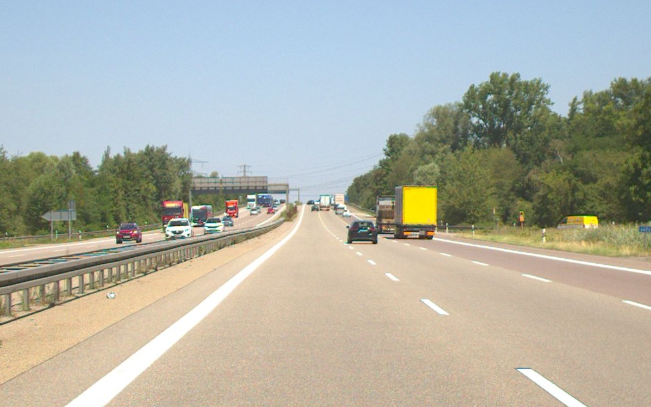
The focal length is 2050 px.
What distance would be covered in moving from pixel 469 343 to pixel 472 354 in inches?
83.3

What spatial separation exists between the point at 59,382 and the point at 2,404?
7.26ft

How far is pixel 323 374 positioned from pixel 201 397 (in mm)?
2810

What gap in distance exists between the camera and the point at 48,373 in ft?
65.4

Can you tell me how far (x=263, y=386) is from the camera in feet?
61.1

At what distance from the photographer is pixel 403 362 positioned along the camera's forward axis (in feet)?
71.1

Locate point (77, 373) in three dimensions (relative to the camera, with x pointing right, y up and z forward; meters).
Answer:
(-2.42, -1.65, 20.04)

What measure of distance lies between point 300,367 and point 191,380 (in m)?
1.90

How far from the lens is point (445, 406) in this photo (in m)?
16.9

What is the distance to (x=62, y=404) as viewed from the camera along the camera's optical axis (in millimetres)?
16795

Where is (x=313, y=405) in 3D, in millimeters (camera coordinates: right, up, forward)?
(-98, -1652, 16887)

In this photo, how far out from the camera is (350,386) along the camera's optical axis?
61.6 feet

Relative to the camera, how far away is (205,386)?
18.6 meters

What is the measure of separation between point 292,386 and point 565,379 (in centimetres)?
292

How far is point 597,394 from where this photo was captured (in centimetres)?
1818

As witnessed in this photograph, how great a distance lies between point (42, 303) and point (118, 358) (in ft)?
37.1

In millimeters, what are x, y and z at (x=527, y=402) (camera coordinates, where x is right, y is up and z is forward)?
(1712, -1673, 17355)

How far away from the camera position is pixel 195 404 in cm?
1690
